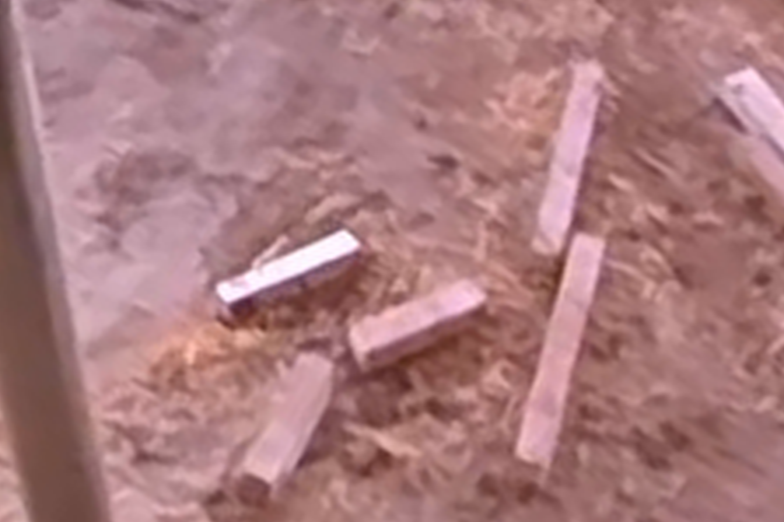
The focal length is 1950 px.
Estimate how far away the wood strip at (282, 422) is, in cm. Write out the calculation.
Edge pixels: (324, 353), (258, 489)
True size ≈ 9.7 cm
Size in the image = √((324 − 258)² + (489 − 353)²) = 151 px
Depth = focal length × true size ÷ size in the image = 1950 × 9.7 ÷ 151 = 125.3 cm
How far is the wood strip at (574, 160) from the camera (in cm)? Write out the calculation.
Edge pixels: (591, 60), (544, 258)
True size ≈ 14.5 cm
Size in the image = √((591 − 544)² + (258 − 60)²) = 204 px
Depth = focal length × true size ÷ size in the image = 1950 × 14.5 ÷ 204 = 138.6 cm
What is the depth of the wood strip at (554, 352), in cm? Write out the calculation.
Edge pixels: (589, 234), (529, 466)
True size ≈ 15.6 cm
Size in the image = √((589 − 529)² + (466 − 234)²) = 240 px
Depth = focal length × true size ÷ size in the image = 1950 × 15.6 ÷ 240 = 126.8 cm
